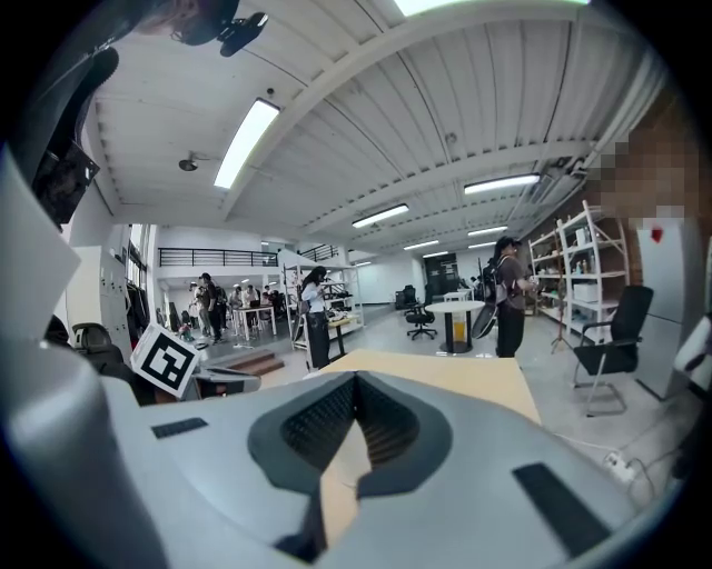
Which is nearer to us in this shot, pixel (x=254, y=197) or pixel (x=500, y=219)? Answer in a sentence. Between pixel (x=254, y=197) and pixel (x=500, y=219), the one closer to the camera is pixel (x=254, y=197).
distance pixel (x=500, y=219) and pixel (x=254, y=197)
Answer in a sentence. distance from pixel (x=500, y=219) to pixel (x=254, y=197) is roughly 652 centimetres
what is distance of pixel (x=259, y=185) to the camera
Answer in a sentence. Pixel (x=259, y=185) has a depth from the camera of 204 centimetres.
Need the farther of pixel (x=307, y=161) and pixel (x=428, y=292) from the camera. Answer in a sentence. Depth comparison of pixel (x=307, y=161) and pixel (x=428, y=292): the farther is pixel (x=428, y=292).
Please report the distance between the lens and pixel (x=387, y=335). Answer in a sentence. Pixel (x=387, y=335) lies at roughly 393 centimetres from the camera.
Tell me the distance between pixel (x=307, y=161) and pixel (x=387, y=335). Answer in a sentence. The direct distance between pixel (x=307, y=161) and pixel (x=387, y=335) works out to 374 centimetres.
Give me the range from the camera to pixel (x=375, y=157). Answer in a sentence. In camera coordinates, pixel (x=375, y=157) has a depth of 188 centimetres.
